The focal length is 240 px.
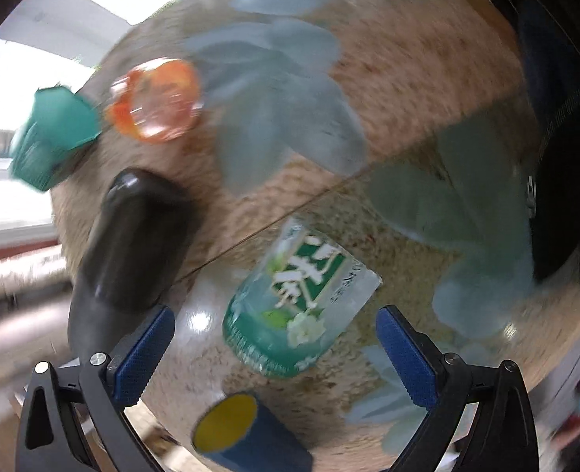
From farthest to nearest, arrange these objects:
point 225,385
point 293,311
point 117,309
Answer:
point 225,385, point 117,309, point 293,311

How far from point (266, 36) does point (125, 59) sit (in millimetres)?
188

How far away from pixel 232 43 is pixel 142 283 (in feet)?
0.69

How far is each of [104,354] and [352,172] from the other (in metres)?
0.17

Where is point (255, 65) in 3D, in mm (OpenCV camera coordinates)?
(-26, -137, 158)

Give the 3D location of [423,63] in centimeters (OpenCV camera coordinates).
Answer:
(10.8, -13.5, 13.2)

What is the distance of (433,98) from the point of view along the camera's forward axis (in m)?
0.14

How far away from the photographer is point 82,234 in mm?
215

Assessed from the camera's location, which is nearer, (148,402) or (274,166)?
(274,166)

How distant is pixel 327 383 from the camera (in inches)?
6.90

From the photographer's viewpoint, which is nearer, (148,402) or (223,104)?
(223,104)

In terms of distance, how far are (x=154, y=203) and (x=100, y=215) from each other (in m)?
0.05

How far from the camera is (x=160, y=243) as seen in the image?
0.444 ft

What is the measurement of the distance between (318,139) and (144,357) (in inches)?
6.34

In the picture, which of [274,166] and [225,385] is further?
[225,385]

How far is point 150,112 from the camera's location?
0.415 ft

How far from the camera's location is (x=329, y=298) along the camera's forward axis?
0.338 ft

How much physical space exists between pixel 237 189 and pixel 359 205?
87mm

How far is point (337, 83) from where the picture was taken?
14.9cm

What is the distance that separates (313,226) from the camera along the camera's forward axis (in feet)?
0.54

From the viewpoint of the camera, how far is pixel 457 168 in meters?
0.14

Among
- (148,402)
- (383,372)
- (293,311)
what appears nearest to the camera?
(293,311)

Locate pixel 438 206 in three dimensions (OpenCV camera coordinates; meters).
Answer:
(0.104, -0.021, 0.146)
